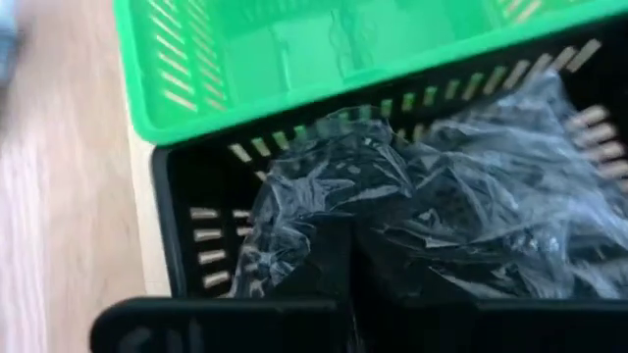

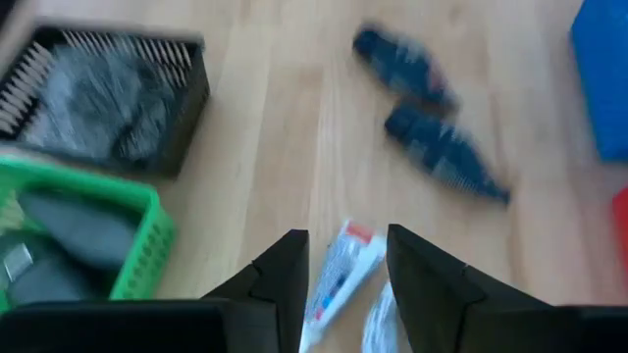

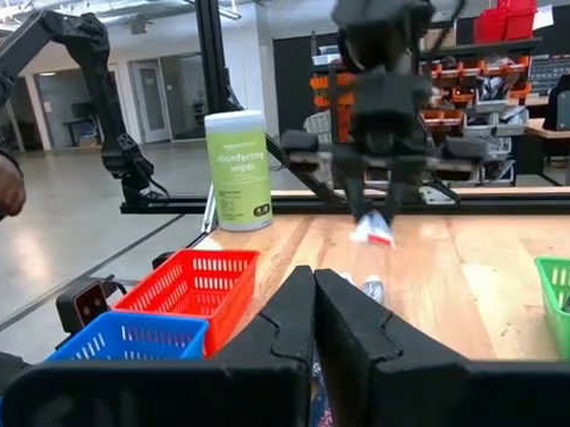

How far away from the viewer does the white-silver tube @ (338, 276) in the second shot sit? About 20cm.
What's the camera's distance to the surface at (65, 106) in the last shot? About 461cm.
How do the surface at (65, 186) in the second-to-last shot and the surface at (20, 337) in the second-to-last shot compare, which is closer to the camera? The surface at (20, 337) in the second-to-last shot.
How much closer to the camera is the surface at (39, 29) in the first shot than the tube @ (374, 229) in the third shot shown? 20cm.
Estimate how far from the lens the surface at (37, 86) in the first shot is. About 12cm.
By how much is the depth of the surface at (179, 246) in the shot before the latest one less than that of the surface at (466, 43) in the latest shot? 198cm.
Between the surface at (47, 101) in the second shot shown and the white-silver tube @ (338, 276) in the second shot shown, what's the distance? About 26cm.
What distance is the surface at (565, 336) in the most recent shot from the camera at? About 32cm.
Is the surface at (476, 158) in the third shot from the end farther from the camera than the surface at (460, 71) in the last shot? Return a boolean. False
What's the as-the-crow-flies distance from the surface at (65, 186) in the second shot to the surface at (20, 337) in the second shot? About 22cm.
